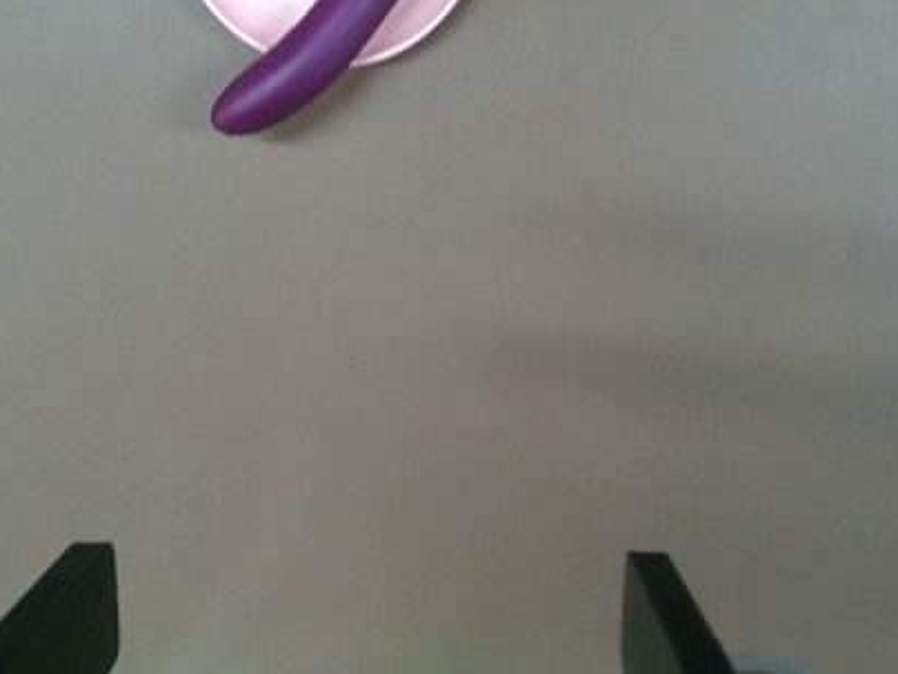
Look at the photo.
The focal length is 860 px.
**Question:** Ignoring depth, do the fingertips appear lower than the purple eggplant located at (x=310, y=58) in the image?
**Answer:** yes

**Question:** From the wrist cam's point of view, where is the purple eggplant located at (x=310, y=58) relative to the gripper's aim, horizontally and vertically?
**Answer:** left: 6.1 cm, up: 16.0 cm

